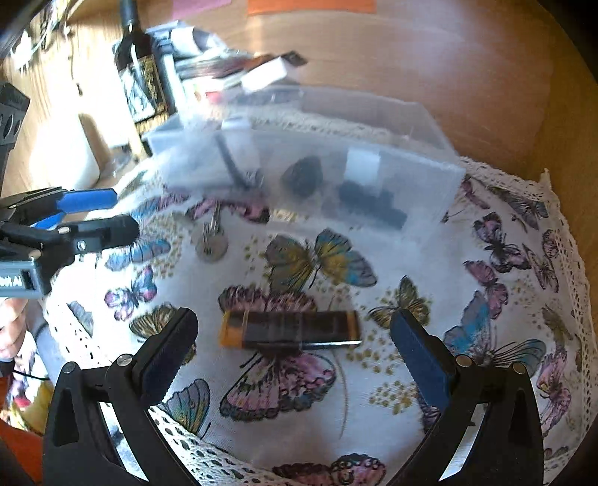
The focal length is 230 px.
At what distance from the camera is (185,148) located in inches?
6.25

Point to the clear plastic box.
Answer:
(419, 176)

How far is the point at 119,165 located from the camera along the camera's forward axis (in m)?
0.304

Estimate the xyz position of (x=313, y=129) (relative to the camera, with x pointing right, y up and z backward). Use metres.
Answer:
(0.026, 0.167, -0.293)

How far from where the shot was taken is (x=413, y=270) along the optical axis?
0.149 meters

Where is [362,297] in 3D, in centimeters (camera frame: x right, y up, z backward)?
(4.3, -3.1, -13.9)

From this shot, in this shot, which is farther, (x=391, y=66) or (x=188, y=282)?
(x=391, y=66)

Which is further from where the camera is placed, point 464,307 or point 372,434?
point 464,307

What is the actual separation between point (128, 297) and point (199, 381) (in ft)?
0.290

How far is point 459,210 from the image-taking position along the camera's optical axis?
189 millimetres

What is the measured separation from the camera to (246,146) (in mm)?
145

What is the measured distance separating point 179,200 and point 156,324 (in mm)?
128

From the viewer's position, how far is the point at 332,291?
0.143m

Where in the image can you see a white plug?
[363, 168]

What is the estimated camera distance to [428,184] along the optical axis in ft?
0.408

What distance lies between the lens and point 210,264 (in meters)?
0.158

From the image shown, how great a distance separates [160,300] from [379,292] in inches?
5.88

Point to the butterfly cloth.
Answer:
[497,299]

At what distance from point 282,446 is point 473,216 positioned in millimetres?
252

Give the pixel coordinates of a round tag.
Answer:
(211,243)

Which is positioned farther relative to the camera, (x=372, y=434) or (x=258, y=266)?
(x=258, y=266)
